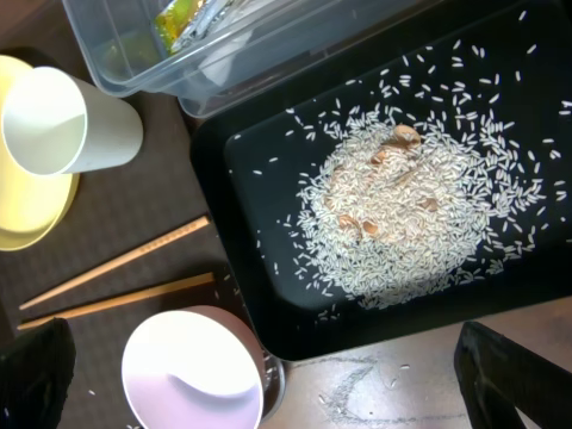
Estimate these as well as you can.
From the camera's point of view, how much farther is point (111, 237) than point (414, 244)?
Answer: about 66 millimeters
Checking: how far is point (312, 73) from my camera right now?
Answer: about 274 millimeters
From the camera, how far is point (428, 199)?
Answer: about 279 millimeters
